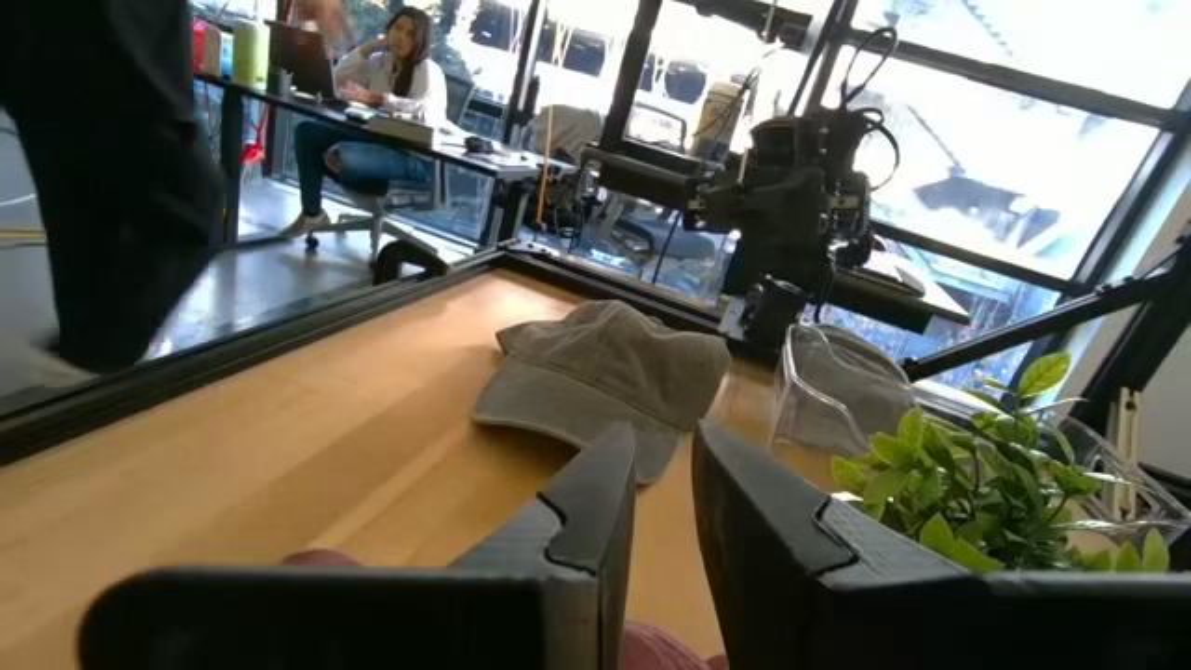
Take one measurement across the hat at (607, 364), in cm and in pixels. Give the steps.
True span ≈ 11.8 cm
Opposite edges: (577, 446), (629, 307)
Span in pixels = √((629 - 577)² + (446 - 307)²) = 148 px
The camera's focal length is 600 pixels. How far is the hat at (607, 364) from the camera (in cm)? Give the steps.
Distance = focal length · true span / span in pixels = 600 · 11.8 / 148 = 47.8 cm
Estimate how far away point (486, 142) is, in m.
2.52
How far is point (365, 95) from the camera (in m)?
2.65
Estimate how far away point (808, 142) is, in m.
0.59
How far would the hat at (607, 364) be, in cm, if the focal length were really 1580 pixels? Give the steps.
Distance = focal length · true span / span in pixels = 1580 · 11.8 / 148 = 126.0 cm
